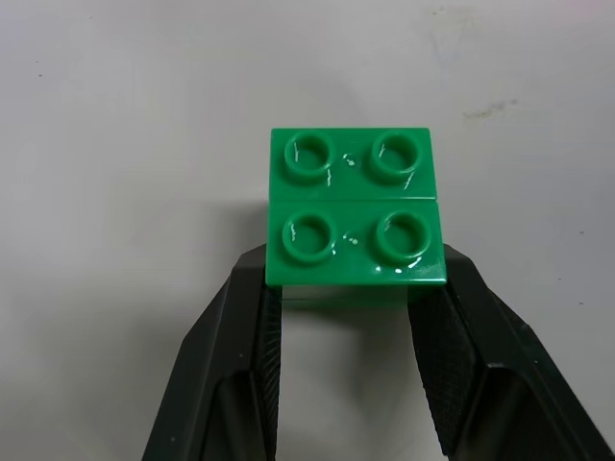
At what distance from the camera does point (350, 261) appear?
around 74 mm

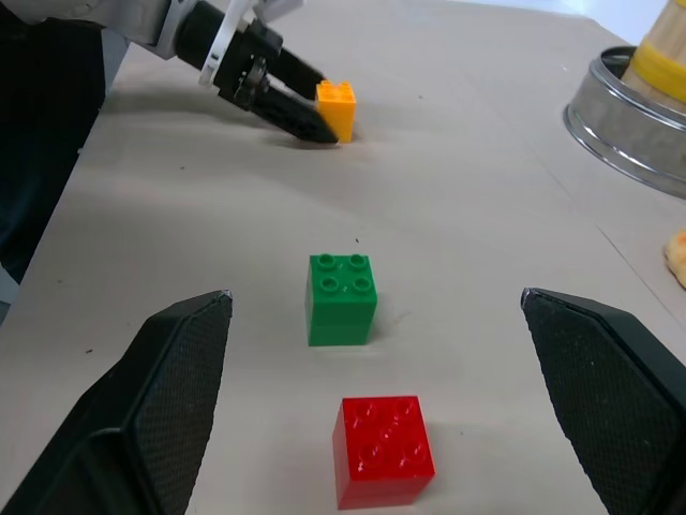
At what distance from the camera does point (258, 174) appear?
around 302 mm

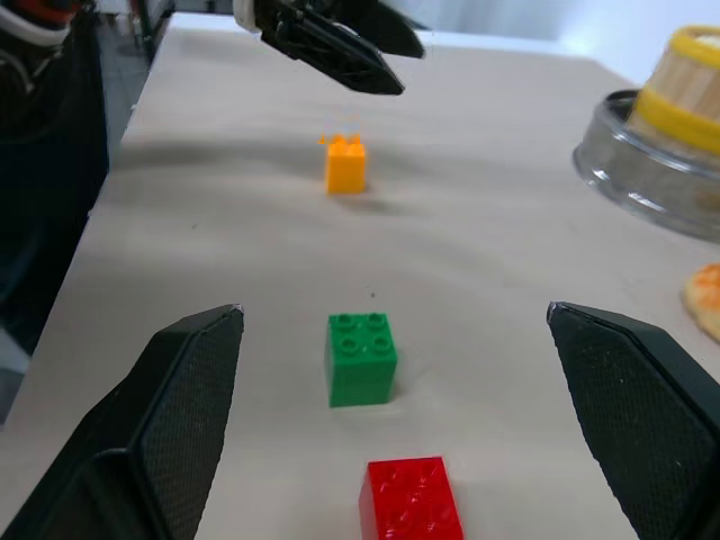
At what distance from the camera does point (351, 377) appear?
around 208 mm

